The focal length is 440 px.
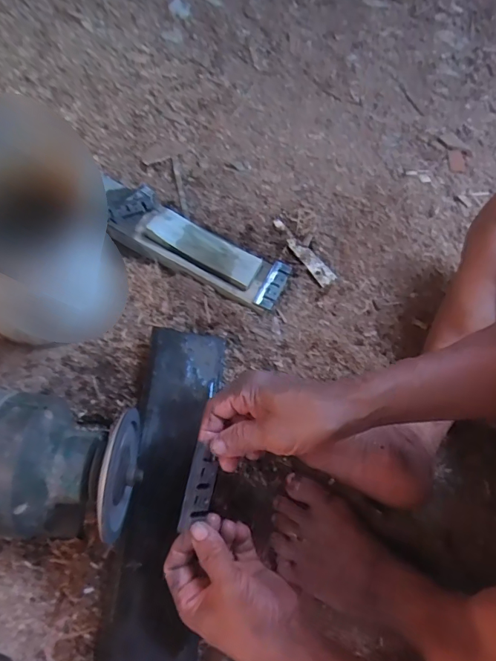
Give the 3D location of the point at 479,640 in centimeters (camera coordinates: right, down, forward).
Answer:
(14.5, 19.4, 26.9)

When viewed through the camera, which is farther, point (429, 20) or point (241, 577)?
point (429, 20)

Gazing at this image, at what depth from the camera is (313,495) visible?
51.6cm

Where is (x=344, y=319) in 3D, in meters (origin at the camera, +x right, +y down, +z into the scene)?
(0.145, -0.015, 0.661)

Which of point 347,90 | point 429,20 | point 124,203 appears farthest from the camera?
point 429,20

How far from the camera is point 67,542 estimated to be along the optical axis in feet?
1.565

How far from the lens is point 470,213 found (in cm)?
78.0

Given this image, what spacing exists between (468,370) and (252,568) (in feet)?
0.876

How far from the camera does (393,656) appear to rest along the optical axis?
1.589 feet

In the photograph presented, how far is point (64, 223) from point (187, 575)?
0.458 m

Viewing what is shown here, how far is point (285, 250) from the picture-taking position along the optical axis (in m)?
0.715

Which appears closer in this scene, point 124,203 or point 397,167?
point 124,203

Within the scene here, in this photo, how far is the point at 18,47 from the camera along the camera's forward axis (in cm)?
90.2

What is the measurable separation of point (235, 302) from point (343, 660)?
1.423 ft

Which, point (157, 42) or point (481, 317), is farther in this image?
point (157, 42)

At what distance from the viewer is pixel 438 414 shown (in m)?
0.372

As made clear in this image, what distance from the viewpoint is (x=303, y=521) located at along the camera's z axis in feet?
1.662

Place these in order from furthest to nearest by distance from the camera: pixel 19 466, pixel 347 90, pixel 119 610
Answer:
pixel 347 90 → pixel 119 610 → pixel 19 466

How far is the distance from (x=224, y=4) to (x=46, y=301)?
884 mm

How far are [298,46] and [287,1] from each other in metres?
0.176

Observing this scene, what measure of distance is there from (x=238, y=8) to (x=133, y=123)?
1.512 ft

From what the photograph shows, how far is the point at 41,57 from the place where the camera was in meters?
0.901

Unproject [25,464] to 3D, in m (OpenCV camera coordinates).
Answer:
(-0.181, 0.109, 0.351)
